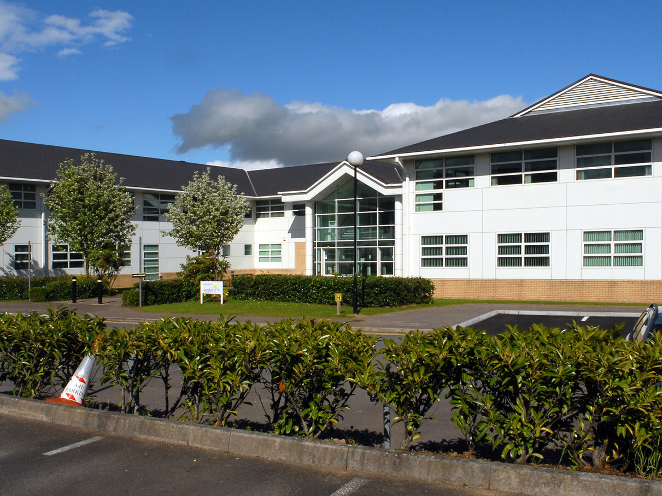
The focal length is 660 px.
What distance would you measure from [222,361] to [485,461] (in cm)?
252

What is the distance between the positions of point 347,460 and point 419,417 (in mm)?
704

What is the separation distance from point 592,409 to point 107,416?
4.55m

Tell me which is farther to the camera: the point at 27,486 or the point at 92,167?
the point at 92,167

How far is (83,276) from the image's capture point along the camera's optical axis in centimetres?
3381

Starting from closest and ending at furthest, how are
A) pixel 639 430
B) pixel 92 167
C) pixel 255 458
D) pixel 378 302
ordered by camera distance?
pixel 639 430 → pixel 255 458 → pixel 378 302 → pixel 92 167

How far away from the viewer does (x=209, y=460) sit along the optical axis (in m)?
5.77

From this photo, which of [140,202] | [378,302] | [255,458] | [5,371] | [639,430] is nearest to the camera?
[639,430]

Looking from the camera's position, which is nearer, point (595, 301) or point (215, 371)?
point (215, 371)

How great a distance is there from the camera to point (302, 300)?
2708cm

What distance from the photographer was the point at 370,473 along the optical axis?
5429mm

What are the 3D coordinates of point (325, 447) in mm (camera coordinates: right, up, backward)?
(-52, -1688, -5602)

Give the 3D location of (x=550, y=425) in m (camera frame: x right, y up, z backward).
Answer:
(1.69, -1.38, -5.22)

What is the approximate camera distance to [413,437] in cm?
565

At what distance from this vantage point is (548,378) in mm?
5178

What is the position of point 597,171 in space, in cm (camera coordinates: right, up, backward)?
(1073, 311, -2718)

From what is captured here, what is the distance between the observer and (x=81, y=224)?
31.7 meters

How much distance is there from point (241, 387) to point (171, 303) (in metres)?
22.3

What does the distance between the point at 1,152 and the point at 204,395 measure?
3587cm

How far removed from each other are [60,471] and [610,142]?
1022 inches

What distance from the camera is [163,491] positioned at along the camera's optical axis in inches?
198

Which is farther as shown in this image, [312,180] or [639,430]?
[312,180]

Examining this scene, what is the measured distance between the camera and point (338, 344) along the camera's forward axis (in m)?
5.98
